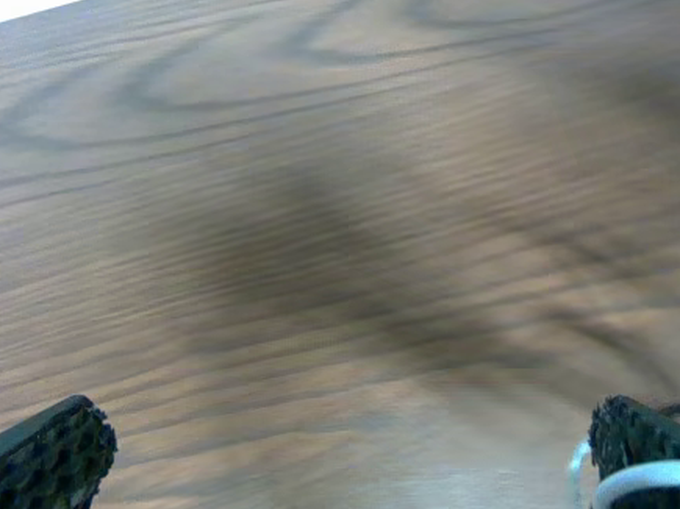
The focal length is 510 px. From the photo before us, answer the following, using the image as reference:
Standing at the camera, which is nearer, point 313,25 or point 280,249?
point 280,249

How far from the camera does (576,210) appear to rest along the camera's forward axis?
11.56 inches

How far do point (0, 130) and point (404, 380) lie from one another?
297 mm

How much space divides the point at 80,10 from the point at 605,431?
1.360 feet

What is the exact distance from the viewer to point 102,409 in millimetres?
263

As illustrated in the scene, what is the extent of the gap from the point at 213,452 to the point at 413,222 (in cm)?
16.3

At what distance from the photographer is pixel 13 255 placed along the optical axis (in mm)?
296

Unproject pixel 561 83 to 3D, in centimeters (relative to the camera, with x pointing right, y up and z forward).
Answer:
(14.5, 11.2, 32.7)

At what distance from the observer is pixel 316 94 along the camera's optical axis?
0.33 metres

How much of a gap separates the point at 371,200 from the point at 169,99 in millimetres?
151

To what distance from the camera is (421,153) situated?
311mm

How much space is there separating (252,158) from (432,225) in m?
0.12

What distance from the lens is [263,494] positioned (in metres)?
0.25

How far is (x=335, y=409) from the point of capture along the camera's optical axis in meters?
0.26

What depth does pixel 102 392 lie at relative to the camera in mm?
266

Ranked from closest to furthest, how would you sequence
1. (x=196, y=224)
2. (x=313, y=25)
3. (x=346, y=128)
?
(x=196, y=224), (x=346, y=128), (x=313, y=25)

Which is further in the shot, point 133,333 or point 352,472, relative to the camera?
point 133,333

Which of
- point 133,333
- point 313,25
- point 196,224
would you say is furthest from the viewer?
point 313,25

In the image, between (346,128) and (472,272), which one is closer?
(472,272)

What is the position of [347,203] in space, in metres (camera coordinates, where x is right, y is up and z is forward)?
(0.005, 0.030, 0.301)

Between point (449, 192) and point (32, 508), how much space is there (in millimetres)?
260

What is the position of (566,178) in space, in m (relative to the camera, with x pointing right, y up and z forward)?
(0.136, 0.046, 0.301)

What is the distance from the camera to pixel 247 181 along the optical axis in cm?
30.8
